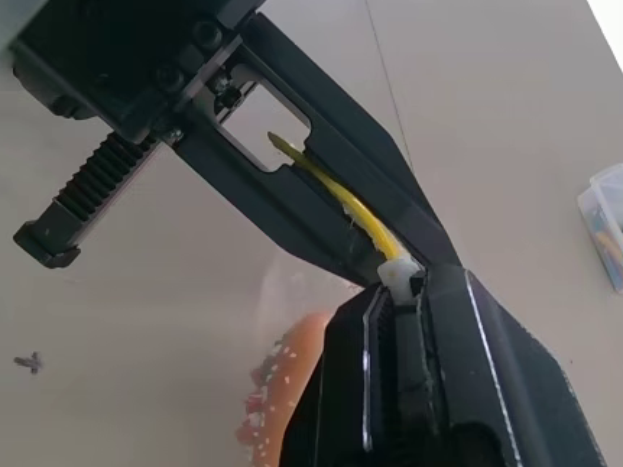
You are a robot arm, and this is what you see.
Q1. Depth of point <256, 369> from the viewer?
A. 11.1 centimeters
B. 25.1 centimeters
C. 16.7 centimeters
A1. B.

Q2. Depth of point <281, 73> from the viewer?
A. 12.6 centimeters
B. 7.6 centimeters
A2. A.

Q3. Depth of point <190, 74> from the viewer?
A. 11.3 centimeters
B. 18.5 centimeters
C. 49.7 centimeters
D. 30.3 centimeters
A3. A.

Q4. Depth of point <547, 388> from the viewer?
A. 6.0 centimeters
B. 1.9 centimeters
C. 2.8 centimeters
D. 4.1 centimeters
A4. A.

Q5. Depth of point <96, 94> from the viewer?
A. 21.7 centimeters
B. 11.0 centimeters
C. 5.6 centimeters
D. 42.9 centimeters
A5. B.

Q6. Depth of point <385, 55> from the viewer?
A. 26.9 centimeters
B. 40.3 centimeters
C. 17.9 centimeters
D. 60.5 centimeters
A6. B.

